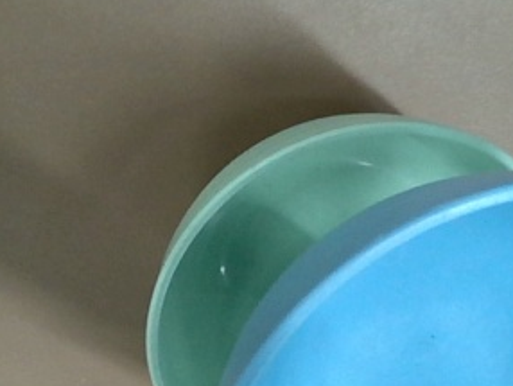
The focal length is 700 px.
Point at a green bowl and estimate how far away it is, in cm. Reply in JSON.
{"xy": [269, 250], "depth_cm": 24.3}
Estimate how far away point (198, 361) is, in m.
0.223
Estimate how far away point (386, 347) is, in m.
0.174
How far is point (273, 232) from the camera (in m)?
0.240
